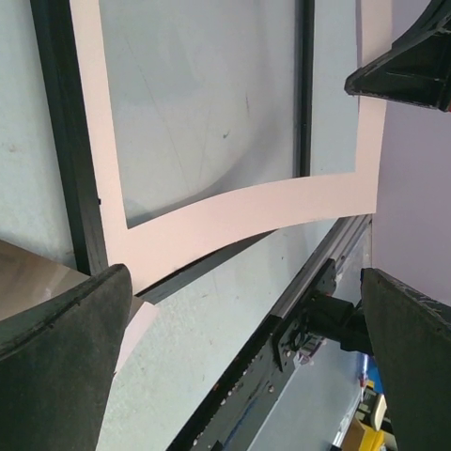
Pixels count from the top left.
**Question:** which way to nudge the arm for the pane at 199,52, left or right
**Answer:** left

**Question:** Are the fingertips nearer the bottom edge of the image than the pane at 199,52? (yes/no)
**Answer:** yes

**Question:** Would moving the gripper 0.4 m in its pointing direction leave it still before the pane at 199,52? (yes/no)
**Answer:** no

